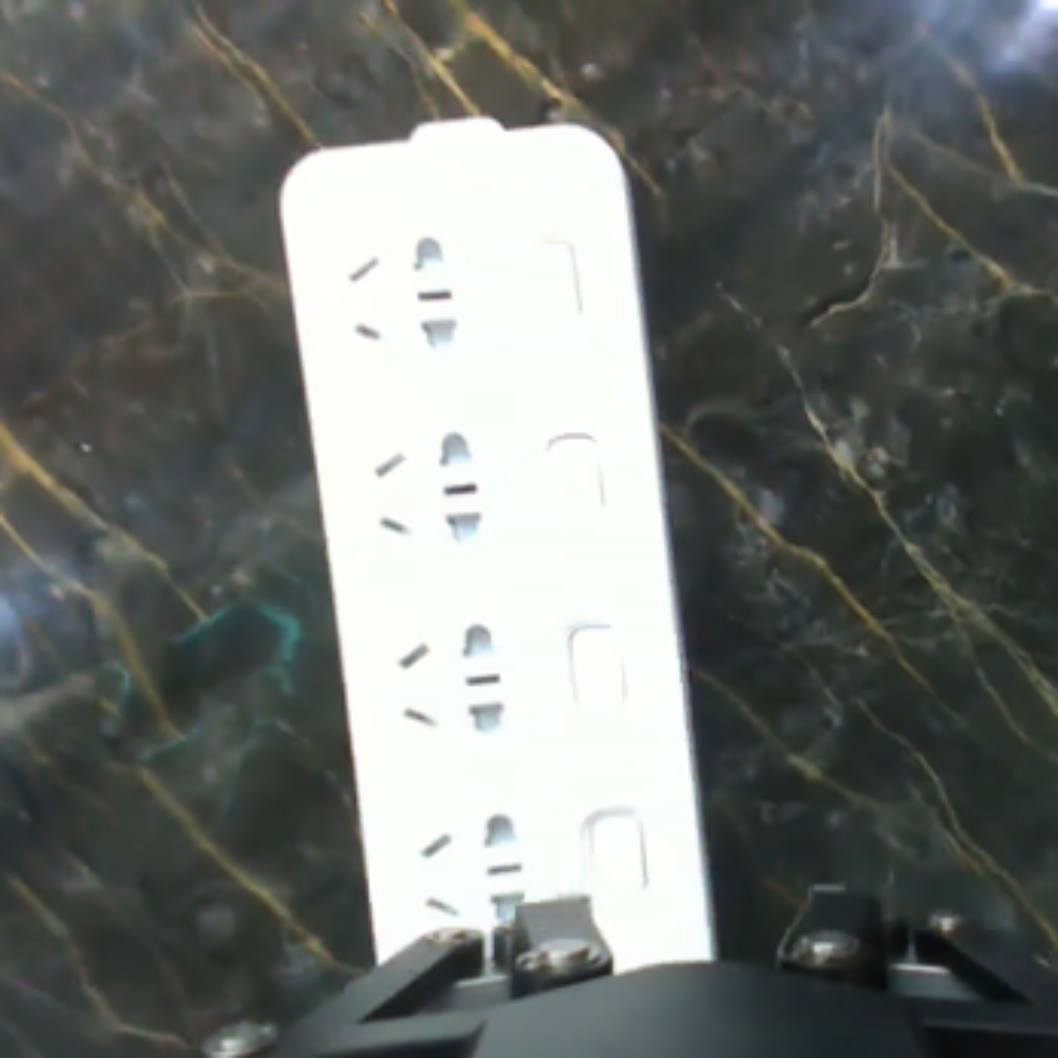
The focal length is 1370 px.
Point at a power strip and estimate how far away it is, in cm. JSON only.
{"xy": [455, 227], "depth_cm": 28.5}
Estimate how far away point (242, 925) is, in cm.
32.0
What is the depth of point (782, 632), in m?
0.316
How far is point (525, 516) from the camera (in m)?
0.289
